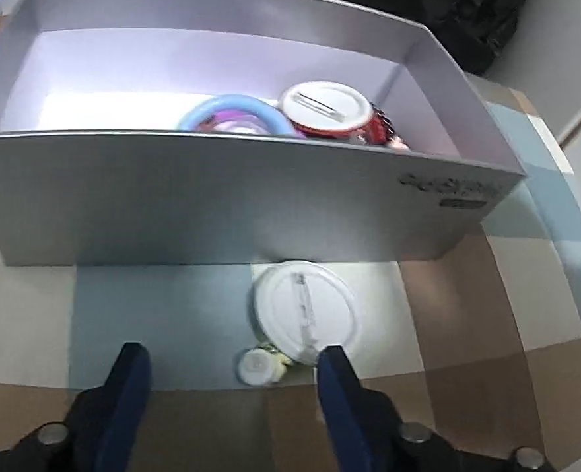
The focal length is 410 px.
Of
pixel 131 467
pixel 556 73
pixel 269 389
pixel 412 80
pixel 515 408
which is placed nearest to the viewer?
pixel 131 467

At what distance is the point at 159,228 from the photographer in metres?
0.12

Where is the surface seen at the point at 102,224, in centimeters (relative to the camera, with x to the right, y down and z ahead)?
(-5.5, -0.4, 11.0)

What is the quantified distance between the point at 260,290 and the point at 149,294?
1.51 inches

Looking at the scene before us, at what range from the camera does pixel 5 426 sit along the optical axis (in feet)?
0.30

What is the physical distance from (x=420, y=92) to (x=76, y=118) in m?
0.16

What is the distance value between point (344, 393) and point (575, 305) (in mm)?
189

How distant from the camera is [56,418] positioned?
0.323 ft

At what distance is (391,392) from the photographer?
0.451ft

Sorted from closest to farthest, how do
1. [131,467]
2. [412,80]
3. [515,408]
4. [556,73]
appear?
[131,467]
[515,408]
[412,80]
[556,73]

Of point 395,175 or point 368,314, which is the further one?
point 368,314

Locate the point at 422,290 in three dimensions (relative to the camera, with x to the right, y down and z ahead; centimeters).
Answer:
(5.7, 2.3, 16.6)

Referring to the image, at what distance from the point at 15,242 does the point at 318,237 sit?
0.10m

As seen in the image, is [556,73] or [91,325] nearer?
[91,325]

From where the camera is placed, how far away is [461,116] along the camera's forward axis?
16.1 centimetres

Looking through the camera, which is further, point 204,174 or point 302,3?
point 302,3

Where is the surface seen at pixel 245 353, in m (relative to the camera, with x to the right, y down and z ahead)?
(-0.014, 0.039, 0.130)

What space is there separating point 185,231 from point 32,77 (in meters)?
0.10

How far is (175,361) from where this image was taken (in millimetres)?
121

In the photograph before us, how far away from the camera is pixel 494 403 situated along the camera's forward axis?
0.15 metres

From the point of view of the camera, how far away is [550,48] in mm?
383

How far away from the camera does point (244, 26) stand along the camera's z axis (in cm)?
16.3

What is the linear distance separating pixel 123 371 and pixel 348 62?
0.17m
